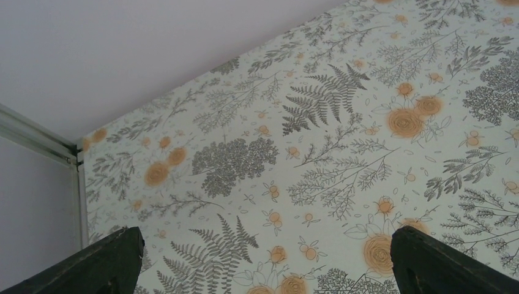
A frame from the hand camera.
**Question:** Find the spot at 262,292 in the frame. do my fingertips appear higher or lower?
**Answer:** higher

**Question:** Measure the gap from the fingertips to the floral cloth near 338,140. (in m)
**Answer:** 0.289m

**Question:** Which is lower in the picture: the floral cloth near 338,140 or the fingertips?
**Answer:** the fingertips

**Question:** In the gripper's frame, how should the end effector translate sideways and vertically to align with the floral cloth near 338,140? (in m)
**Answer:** right 0.100m and down 0.074m

